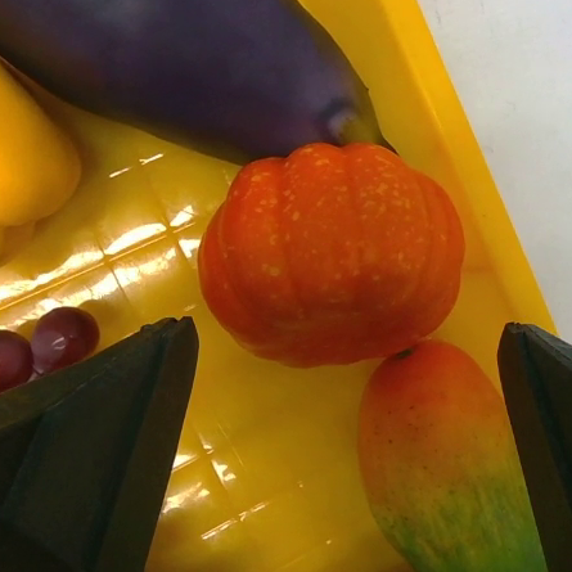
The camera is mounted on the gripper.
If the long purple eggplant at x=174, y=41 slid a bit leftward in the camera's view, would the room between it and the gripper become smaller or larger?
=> larger
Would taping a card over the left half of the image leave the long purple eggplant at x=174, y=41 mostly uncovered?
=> no
